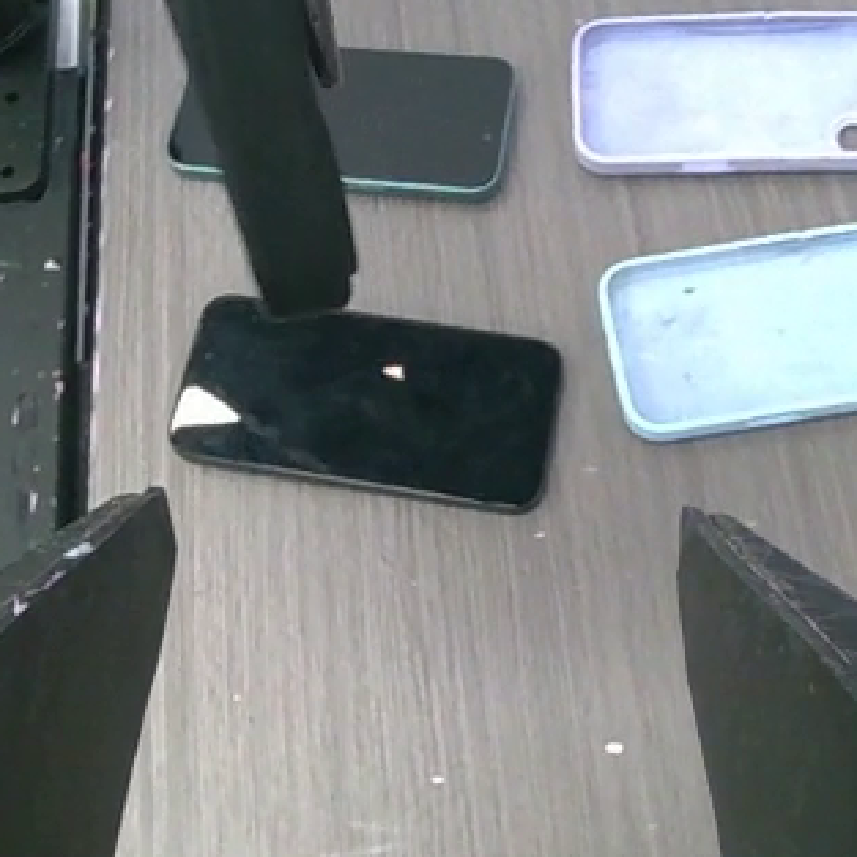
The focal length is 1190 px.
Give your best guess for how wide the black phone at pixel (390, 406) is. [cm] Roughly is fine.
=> 7 centimeters.
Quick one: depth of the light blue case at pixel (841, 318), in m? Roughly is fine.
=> 0.46 meters.
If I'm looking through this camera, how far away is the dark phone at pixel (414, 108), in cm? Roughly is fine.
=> 51 centimeters.
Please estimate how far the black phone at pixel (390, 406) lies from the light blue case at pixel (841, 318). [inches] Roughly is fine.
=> 7 inches.
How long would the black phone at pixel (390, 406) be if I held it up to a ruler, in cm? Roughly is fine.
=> 15 centimeters.
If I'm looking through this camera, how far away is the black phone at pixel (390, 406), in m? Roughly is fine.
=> 0.46 meters.
